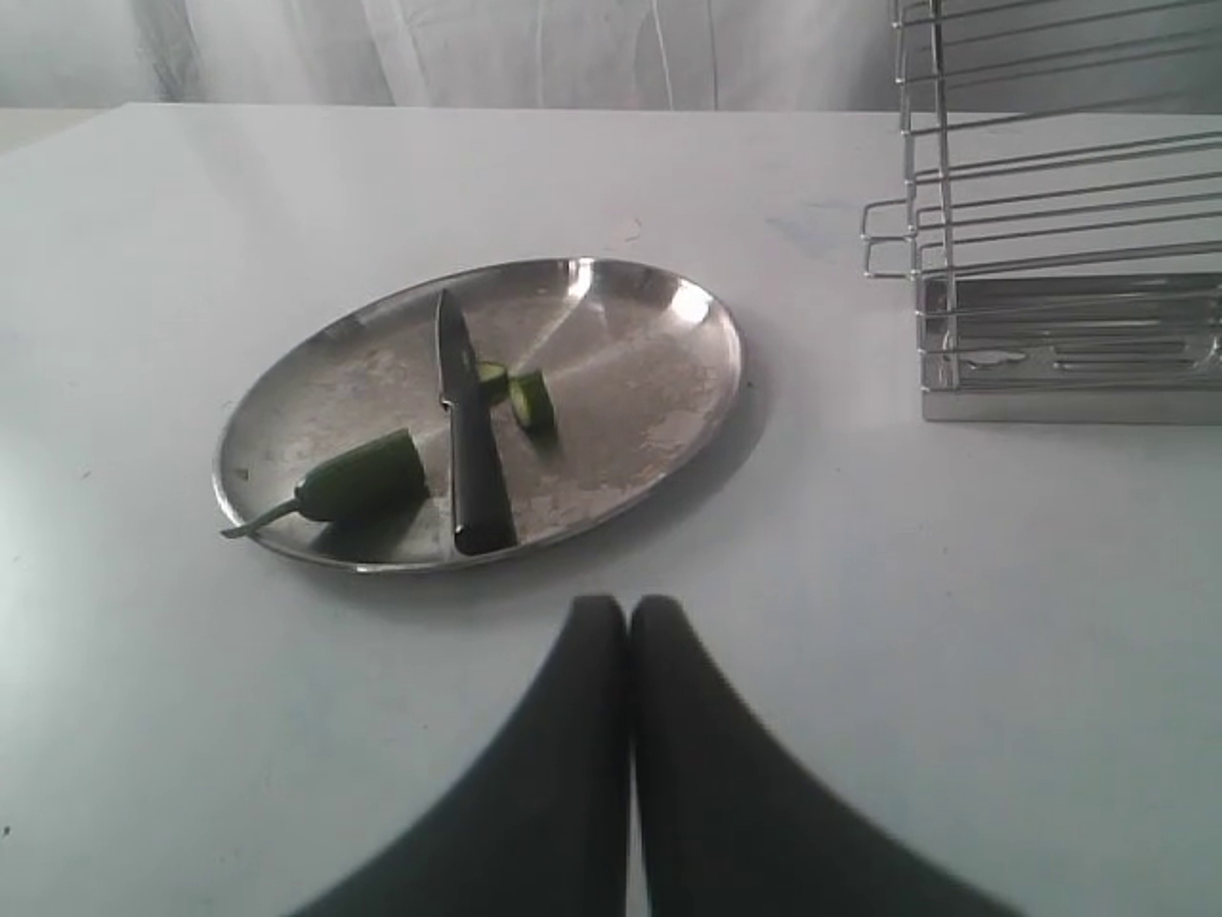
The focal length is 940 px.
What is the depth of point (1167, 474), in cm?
36.0
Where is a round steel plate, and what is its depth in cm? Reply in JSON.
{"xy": [634, 344], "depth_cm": 49.9}
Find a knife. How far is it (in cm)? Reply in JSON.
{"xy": [478, 476], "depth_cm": 40.3}
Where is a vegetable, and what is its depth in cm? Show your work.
Position in the image: (375, 476)
Edge pixels: (226, 538), (419, 460)
Apparent size = √((419 - 226)² + (538 - 460)²) = 208 px
Actual size ≈ 8.5 cm
Depth = focal length × actual size / apparent size = 940 × 8.5 / 208 = 38.4 cm
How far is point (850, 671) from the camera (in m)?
0.31
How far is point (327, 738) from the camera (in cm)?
32.4
